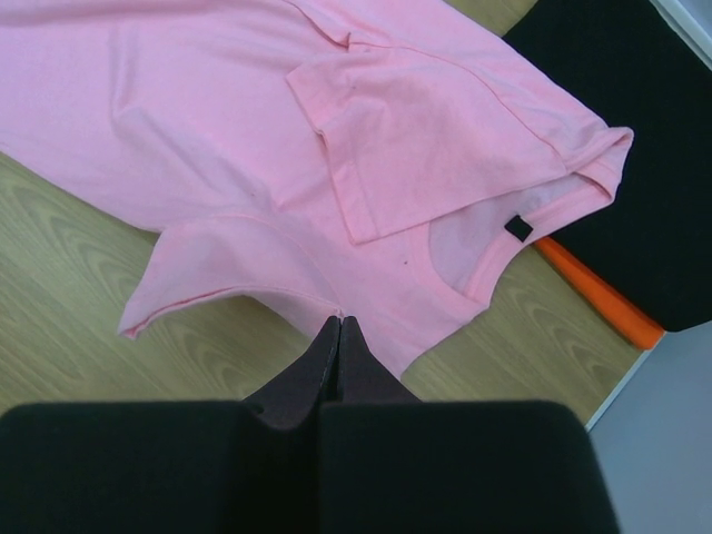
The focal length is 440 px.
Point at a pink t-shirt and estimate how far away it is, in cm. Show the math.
Location: (327, 156)
Edges: (61, 188), (615, 188)
Size in the image = 615 - 61 = 554 px
Physical size ~ 43.0 cm
Distance = focal length * physical size / size in the image = 440 * 43.0 / 554 = 34.2 cm
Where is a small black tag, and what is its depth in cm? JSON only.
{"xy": [517, 227], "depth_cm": 36.2}
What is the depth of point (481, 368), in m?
0.382
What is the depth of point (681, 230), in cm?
36.0
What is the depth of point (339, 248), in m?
0.366
